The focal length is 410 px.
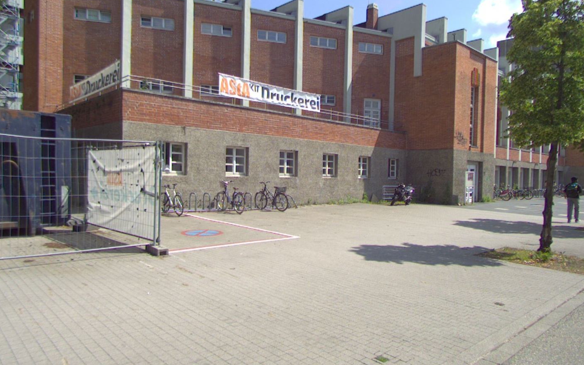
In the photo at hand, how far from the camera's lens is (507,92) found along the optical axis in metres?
9.54

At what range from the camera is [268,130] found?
704 inches

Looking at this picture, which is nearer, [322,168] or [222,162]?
[222,162]

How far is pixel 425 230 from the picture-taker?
12008mm

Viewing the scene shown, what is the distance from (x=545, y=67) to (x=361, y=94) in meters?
17.7

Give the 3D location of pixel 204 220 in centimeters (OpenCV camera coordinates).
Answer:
(-262, 109, 1220)

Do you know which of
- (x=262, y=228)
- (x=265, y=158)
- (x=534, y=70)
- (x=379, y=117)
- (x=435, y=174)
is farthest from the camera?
(x=379, y=117)

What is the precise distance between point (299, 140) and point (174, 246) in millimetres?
11903

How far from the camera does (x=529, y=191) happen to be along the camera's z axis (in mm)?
36521

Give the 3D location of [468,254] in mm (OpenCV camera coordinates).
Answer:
(3490, 1373, 8550)

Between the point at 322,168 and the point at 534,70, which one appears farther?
the point at 322,168

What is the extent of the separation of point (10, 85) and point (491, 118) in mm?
36911

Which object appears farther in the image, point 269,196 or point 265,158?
point 265,158

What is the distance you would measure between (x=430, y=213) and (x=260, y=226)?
8.46 meters

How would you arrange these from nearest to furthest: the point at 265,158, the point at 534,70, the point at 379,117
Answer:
the point at 534,70 → the point at 265,158 → the point at 379,117

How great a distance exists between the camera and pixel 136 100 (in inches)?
534

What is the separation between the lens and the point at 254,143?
682 inches

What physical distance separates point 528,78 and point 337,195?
12758 millimetres

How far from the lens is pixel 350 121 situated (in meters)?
25.7

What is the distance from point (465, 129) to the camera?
24836mm

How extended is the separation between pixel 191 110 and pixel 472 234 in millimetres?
10083

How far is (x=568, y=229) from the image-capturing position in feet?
45.2

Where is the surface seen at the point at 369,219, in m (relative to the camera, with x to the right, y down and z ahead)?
(2.61, 1.21, 14.42)
